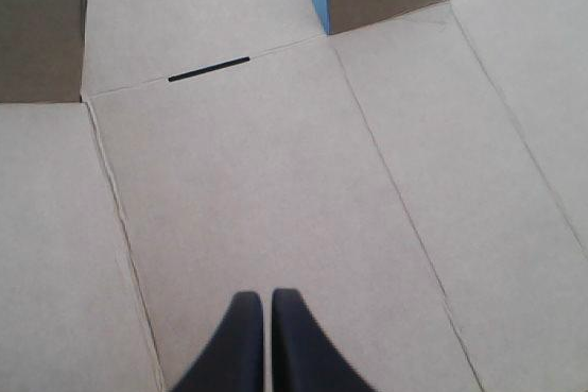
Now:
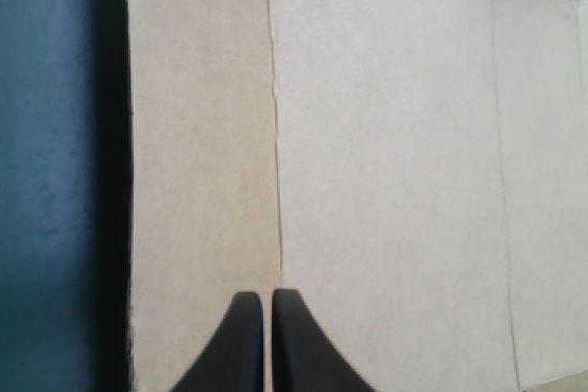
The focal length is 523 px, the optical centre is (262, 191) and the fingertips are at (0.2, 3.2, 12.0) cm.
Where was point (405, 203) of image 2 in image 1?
[285, 266]
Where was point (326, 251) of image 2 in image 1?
[203, 335]
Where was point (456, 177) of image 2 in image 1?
[341, 224]
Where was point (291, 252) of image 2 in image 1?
[166, 346]
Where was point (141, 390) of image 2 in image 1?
out of view
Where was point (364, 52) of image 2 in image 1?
[203, 152]
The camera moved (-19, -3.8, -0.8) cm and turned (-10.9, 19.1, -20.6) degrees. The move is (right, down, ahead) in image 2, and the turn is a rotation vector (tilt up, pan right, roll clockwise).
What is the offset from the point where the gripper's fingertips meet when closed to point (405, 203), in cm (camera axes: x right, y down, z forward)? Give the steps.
In image 1: (285, 266)
Lens distortion: small
Without the rotation = (285, 266) rotated by (10.9, -19.1, 20.6) degrees = (99, 140)
Disparity in x = 99 − 405 = -306 px
Pixels from centre = 99 − 262 = -163 px
Depth = (focal length × move right − pixels from centre × move ahead) / disparity = (523 × (-19) − (-163) × (-0.8)) / (-306) = (-9937 − 130.4) / (-306) = -10067.4 / (-306) = 32.9 cm
Right of the camera = (x − centre x) × depth / focal length = (405 − 262) × 32.9 / 523 = 9.0 cm
Down from the camera = (y − centre y) × depth / focal length = (203 − 191) × 32.9 / 523 = 0.8 cm
Offset = (right, down, depth) − fingertips = (9.0, 0.8, 32.9) − (0.2, 3.2, 12.0) = (8.8, -2.4, 20.9) cm
Between the fingers? no
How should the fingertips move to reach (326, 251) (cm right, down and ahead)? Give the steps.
In image 1: (203, 335)
Lens distortion: small
Without the rotation = (203, 335) rotated by (10.9, -19.1, 20.6) degrees = (-14, 178)
Disparity in x = -14 − 326 = -340 px
Pixels from centre = -14 − 262 = -276 px
Depth = (focal length × move right − pixels from centre × move ahead) / disparity = (523 × (-19) − (-276) × (-0.8)) / (-340) = (-9937 − 220.8) / (-340) = -10157.8 / (-340) = 29.9 cm
Right of the camera = (x − centre x) × depth / focal length = (326 − 262) × 29.9 / 523 = 3.7 cm
Down from the camera = (y − centre y) × depth / focal length = (251 − 191) × 29.9 / 523 = 3.4 cm
Offset = (right, down, depth) − fingertips = (3.7, 3.4, 29.9) − (0.2, 3.2, 12.0) = (3.5, 0.2, 17.9) cm
Between the fingers? no
